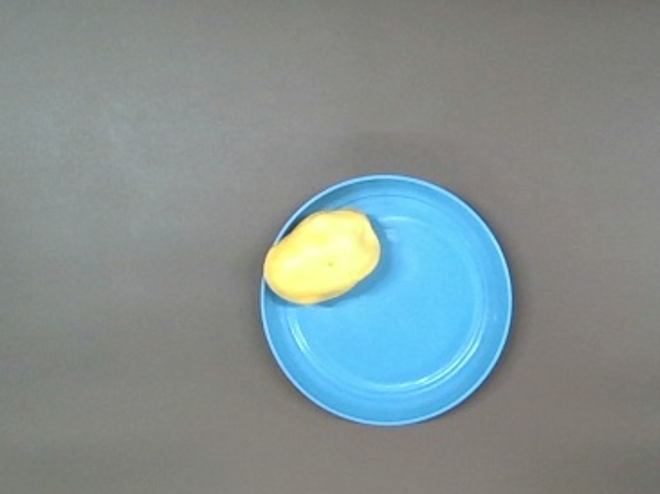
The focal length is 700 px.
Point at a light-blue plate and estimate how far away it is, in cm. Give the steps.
Pixel: (390, 354)
Edge pixels: (262, 300), (511, 300)
Size in pixels = 511 - 262 = 249 px
Physical size ≈ 20.2 cm
Depth = focal length × physical size / size in pixels = 700 × 20.2 / 249 = 56.8 cm
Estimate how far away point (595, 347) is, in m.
0.577
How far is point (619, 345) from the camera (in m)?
0.577
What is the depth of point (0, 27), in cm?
56.7
